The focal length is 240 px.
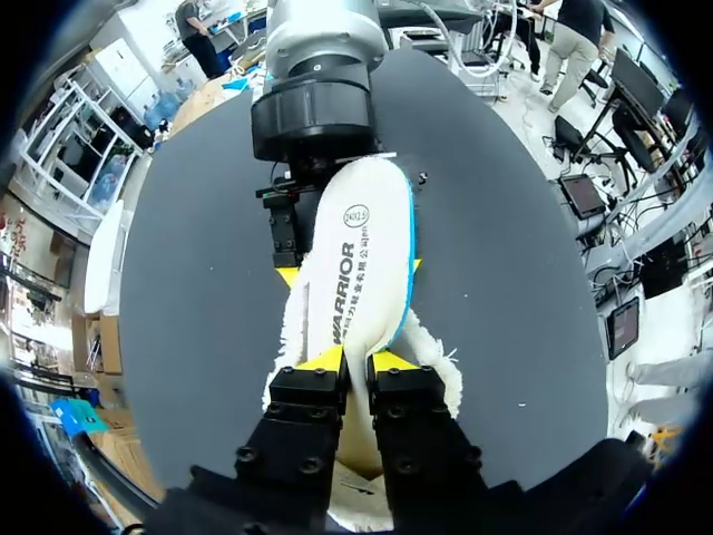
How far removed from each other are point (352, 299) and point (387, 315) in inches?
0.75

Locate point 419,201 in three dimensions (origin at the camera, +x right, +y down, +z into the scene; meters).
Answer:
(0.060, -0.061, 0.224)

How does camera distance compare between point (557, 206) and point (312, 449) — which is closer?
point (312, 449)

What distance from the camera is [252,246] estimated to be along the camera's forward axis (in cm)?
23.6

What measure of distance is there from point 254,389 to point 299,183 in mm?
194

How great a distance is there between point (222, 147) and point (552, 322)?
50.5 centimetres

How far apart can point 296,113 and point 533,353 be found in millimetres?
254

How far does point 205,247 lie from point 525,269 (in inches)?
14.07

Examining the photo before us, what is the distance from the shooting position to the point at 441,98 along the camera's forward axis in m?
0.273

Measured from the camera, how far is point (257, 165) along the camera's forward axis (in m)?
0.275

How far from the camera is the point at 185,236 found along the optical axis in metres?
0.261

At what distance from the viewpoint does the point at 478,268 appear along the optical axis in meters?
0.196

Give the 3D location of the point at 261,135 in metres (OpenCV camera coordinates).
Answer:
(-0.047, -0.061, 0.094)

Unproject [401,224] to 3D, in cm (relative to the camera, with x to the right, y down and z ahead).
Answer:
(1.9, -1.7, 10.5)

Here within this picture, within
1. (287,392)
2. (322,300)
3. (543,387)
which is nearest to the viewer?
(287,392)

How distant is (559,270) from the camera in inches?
7.14

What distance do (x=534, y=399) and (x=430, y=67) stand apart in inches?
20.36

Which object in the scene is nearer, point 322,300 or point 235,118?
point 322,300

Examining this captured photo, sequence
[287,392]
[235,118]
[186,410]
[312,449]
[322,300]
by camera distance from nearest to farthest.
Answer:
[312,449]
[287,392]
[322,300]
[186,410]
[235,118]

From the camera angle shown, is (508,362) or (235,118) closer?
(508,362)

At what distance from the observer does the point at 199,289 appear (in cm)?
23.2

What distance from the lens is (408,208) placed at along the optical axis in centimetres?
10.6

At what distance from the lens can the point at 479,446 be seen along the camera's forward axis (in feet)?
0.475
